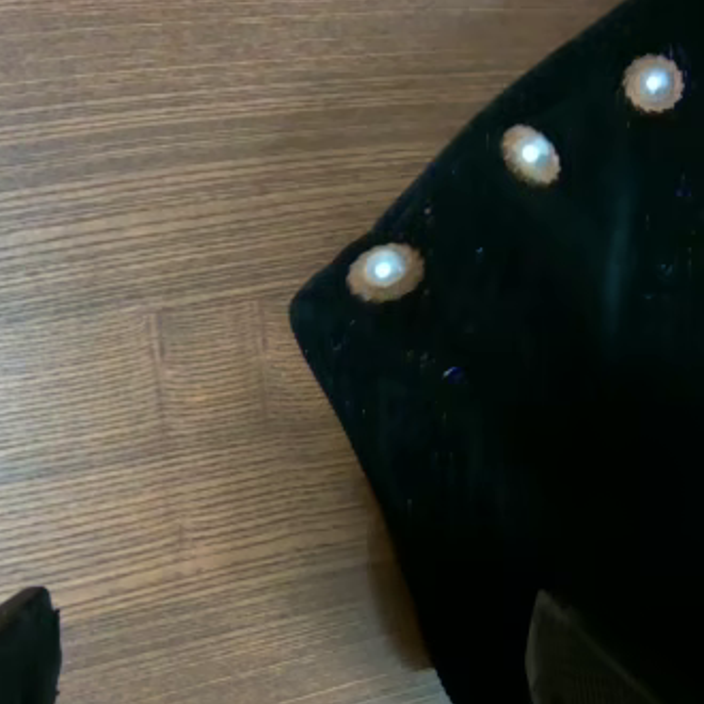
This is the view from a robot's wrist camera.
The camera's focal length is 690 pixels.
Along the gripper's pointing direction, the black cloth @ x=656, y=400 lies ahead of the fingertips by 15.8 cm.
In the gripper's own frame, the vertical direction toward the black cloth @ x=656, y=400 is down.
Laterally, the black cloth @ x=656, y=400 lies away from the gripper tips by 13.4 cm to the right.
